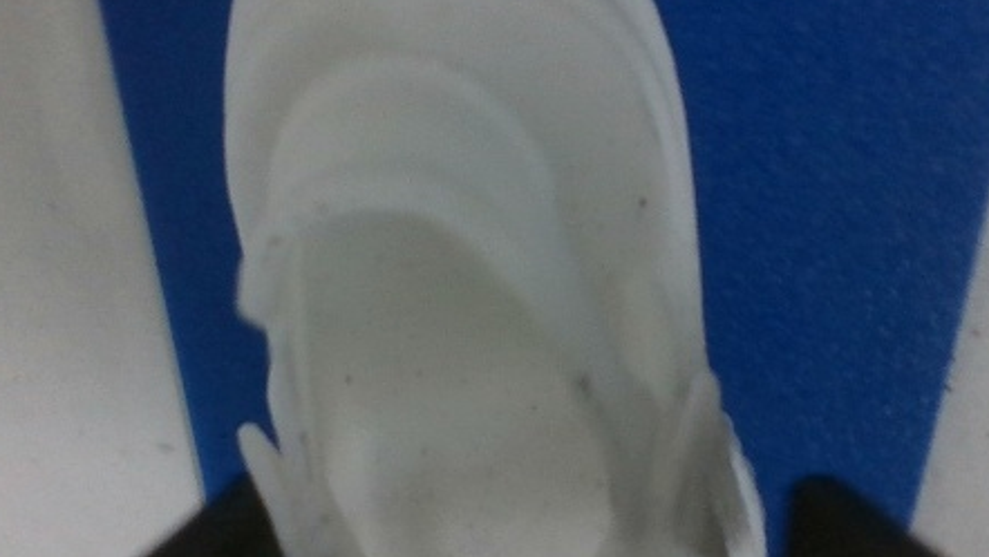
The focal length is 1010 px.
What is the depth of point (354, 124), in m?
0.121
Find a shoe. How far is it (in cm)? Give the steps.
Pixel: (453, 350)
Opposite edges: (240, 314), (699, 292)
Size in the image = √((699 - 240)² + (314 - 292)²) = 460 px
Physical size ≈ 5.9 cm
Distance = focal length × physical size / size in the image = 1010 × 5.9 / 460 = 13.0 cm
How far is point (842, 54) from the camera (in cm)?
11.8
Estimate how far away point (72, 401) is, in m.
0.147
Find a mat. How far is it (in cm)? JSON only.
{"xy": [831, 168], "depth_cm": 12.4}
